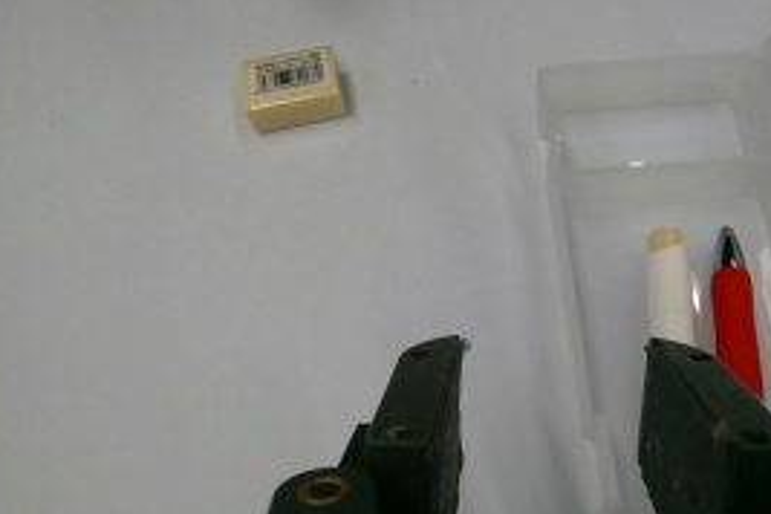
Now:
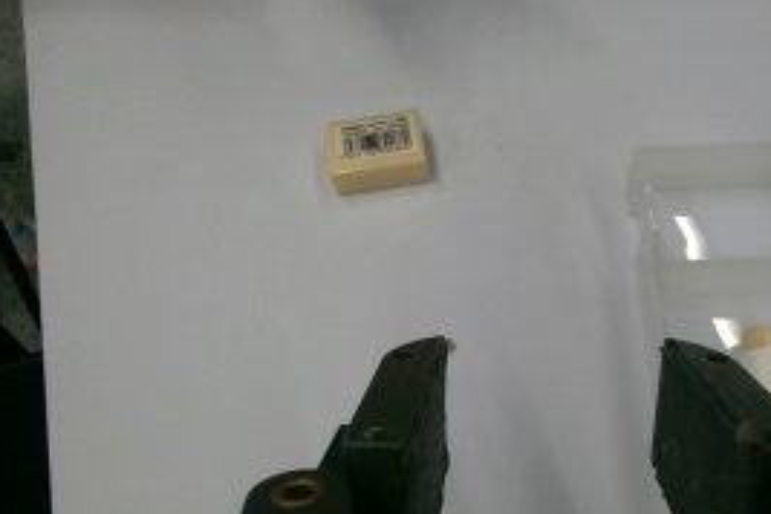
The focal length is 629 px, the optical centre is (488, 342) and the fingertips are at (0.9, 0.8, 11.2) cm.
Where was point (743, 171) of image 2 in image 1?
[647, 88]
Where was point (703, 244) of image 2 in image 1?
[610, 159]
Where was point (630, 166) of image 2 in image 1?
[537, 87]
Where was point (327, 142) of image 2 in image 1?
[242, 81]
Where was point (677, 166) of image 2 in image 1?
[583, 85]
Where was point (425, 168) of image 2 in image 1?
[341, 103]
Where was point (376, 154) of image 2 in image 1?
[290, 88]
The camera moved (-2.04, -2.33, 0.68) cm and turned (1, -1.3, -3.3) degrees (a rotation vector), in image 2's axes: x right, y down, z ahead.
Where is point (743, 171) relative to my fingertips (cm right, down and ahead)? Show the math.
In image 1: (647, 88)
Lens distortion: small
Corrected for the turn = (647, 88) rotated by (-1, 1.3, 3.3) degrees = (675, 109)
Disparity in x = 675 - 743 = -68 px
Pixels from centre = 675 - 488 = 187 px
Depth = (focal length * move right - pixels from centre * move ahead) / disparity = (629 * (-2.04) - 187 * 0.68) / (-68) = (-1283.16 - 127.16) / (-68) = -1410.32 / (-68) = 20.7 cm
Right of the camera = (x - centre x) * depth / focal length = (743 - 488) * 20.7 / 629 = 8.4 cm
Down from the camera = (y - centre y) * depth / focal length = (171 - 342) * 20.7 / 629 = -5.6 cm
Offset = (right, down, depth) - fingertips = (8.4, -5.6, 20.7) - (0.9, 0.8, 11.2) = (7.5, -6.4, 9.5) cm
Between the fingers? no
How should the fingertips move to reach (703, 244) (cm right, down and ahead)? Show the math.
In image 1: (610, 159)
Lens distortion: small
Corrected for the turn = (610, 159) rotated by (-1, 1.3, 3.3) degrees = (634, 178)
Disparity in x = 634 - 703 = -69 px
Pixels from centre = 634 - 488 = 146 px
Depth = (focal length * move right - pixels from centre * move ahead) / disparity = (629 * (-2.04) - 146 * 0.68) / (-69) = (-1283.16 - 99.28) / (-69) = -1382.44 / (-69) = 20.0 cm
Right of the camera = (x - centre x) * depth / focal length = (703 - 488) * 20.0 / 629 = 6.8 cm
Down from the camera = (y - centre y) * depth / focal length = (244 - 342) * 20.0 / 629 = -3.1 cm
Offset = (right, down, depth) - fingertips = (6.8, -3.1, 20.0) - (0.9, 0.8, 11.2) = (5.9, -3.9, 8.8) cm
Between the fingers? no
